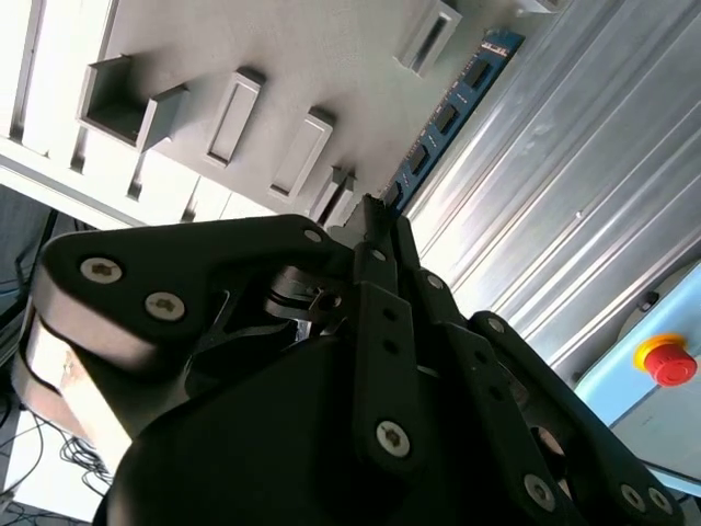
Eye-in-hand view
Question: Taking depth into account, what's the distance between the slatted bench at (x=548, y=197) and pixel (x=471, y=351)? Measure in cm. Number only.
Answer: 23.2

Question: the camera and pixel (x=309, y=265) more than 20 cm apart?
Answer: Nope.

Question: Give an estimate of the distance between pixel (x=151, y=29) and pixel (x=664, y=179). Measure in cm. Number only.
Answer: 33.1

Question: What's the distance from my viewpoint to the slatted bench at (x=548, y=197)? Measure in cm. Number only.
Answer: 29.2

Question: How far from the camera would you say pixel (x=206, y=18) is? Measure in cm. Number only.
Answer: 23.8

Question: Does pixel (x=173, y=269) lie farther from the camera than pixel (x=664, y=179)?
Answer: Nope.

